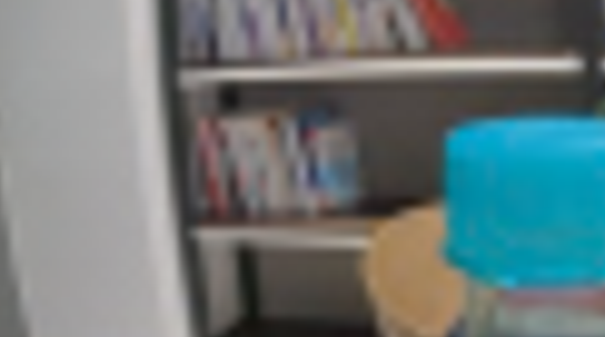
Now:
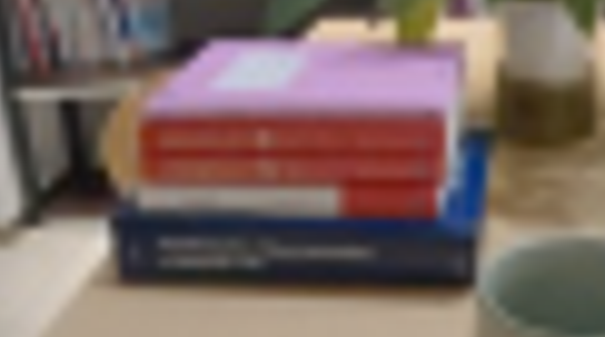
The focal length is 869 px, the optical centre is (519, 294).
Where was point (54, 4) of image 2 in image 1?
[238, 145]
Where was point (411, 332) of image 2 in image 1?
out of view
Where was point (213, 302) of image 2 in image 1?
out of view
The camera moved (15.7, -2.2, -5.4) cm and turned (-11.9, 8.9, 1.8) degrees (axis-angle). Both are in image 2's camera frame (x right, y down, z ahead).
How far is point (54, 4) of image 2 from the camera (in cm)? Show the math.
In image 1: (238, 145)
Lens distortion: too large to triangulate
Depth ≈ 201.5 cm
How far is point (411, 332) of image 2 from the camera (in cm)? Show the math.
In image 1: out of view, so can't triangulate
Depth ≈ 52.1 cm
